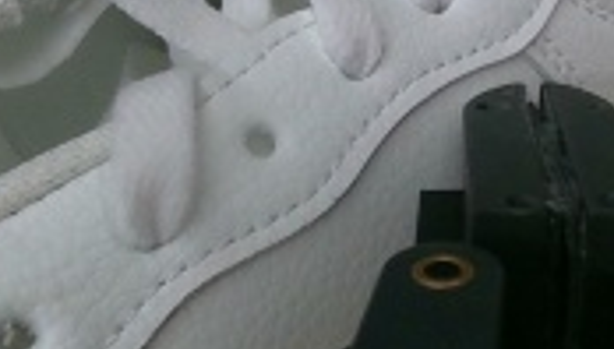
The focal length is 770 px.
From this vantage point, how far off is the spot at <541, 333>?
A: 0.077 meters
B: 0.146 meters
Answer: A
How far away does the spot at <538, 195> sit from the point where this was shot?
A: 0.166 meters
B: 0.355 meters
C: 0.037 meters
D: 0.078 meters
Answer: D
I'd like to know the distance between the spot at <591, 107> and the spot at <333, 47>.
A: 0.008 meters
B: 0.017 meters
C: 0.074 meters
D: 0.035 meters
Answer: D
i need the depth for the spot at <608, 227>
A: 0.035 meters
B: 0.073 meters
C: 0.051 meters
Answer: B
From the camera, how far is the spot at <333, 47>?
A: 0.051 meters
B: 0.103 meters
Answer: B
Estimate how far the spot at <541, 333> lies from the spot at <502, 255> in the physical scene.
Answer: 0.009 meters
